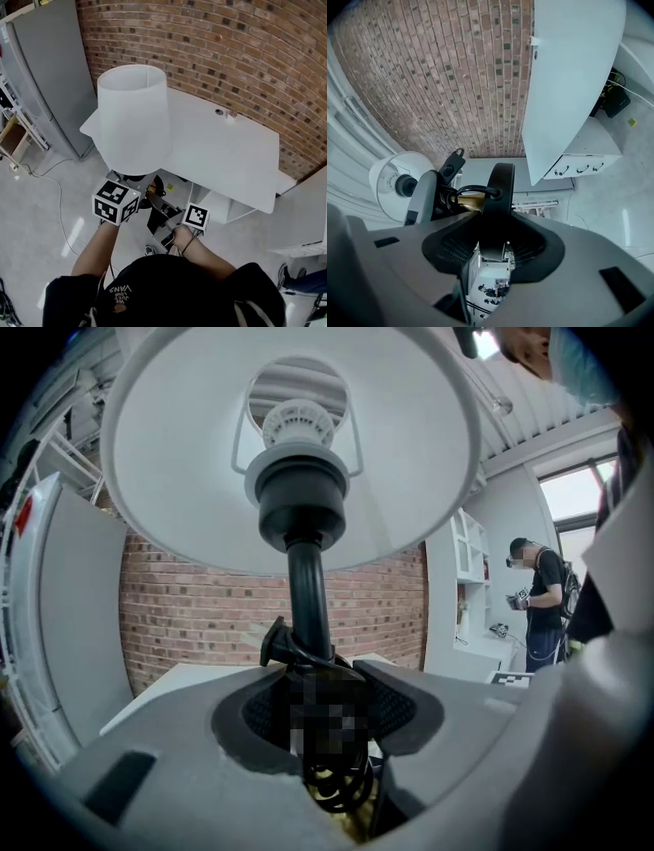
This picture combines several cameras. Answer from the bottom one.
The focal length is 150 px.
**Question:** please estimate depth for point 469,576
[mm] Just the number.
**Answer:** 1007

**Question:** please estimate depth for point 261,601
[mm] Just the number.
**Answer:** 789

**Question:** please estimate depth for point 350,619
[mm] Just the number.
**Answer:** 963

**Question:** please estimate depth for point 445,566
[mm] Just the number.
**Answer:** 1007

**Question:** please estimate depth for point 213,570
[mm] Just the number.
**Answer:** 703

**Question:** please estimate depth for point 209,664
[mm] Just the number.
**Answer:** 670

